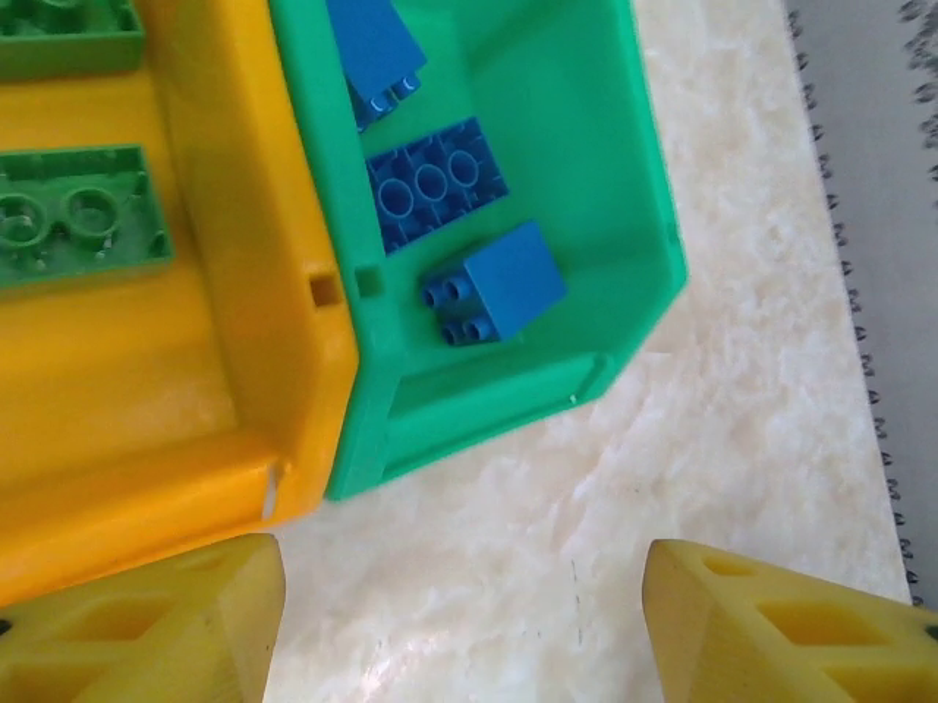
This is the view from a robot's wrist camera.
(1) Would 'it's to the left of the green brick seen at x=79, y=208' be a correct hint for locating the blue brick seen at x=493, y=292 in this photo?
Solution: no
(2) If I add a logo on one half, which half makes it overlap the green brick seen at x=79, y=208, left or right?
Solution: left
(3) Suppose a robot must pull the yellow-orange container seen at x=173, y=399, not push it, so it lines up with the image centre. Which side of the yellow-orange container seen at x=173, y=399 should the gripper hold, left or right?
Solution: right
